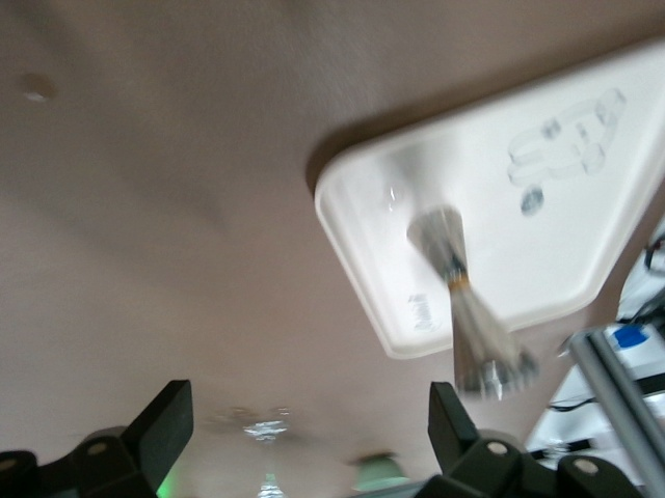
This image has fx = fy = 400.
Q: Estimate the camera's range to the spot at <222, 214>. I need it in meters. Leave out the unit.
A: 0.245
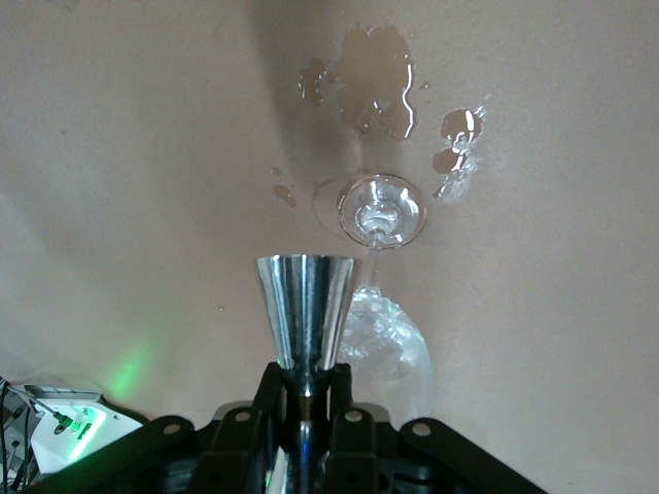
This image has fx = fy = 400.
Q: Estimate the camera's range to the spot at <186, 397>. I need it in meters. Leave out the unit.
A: 0.615
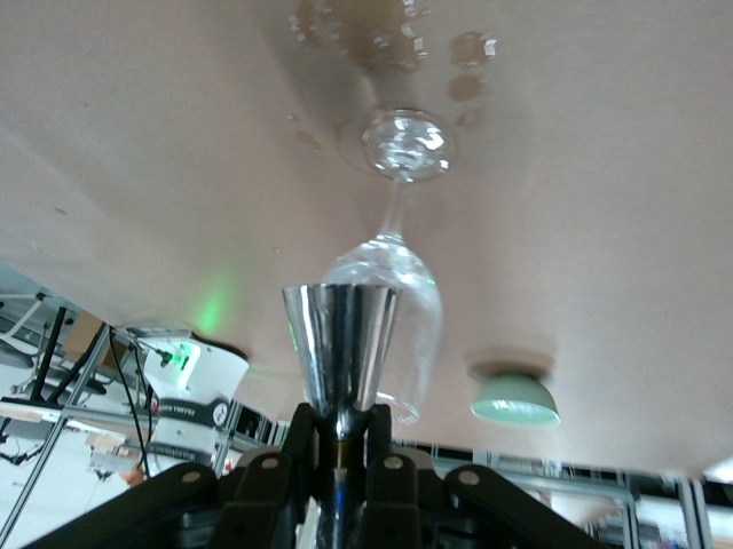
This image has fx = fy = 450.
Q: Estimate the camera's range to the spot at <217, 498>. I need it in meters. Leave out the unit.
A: 0.112
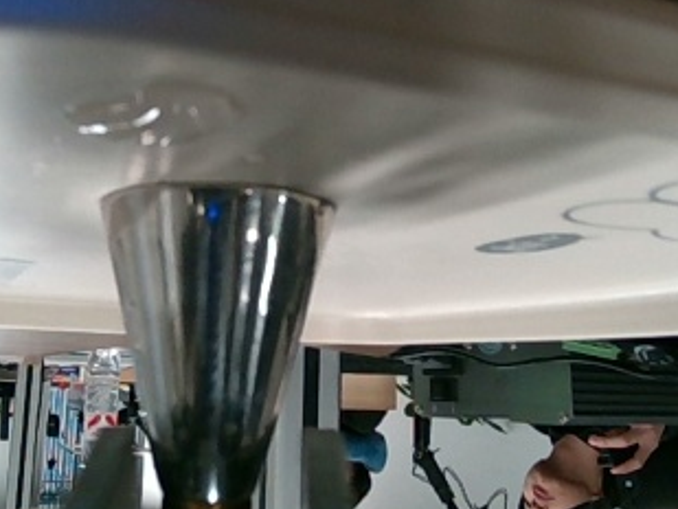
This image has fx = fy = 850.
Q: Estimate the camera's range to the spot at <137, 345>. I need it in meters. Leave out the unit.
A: 0.135
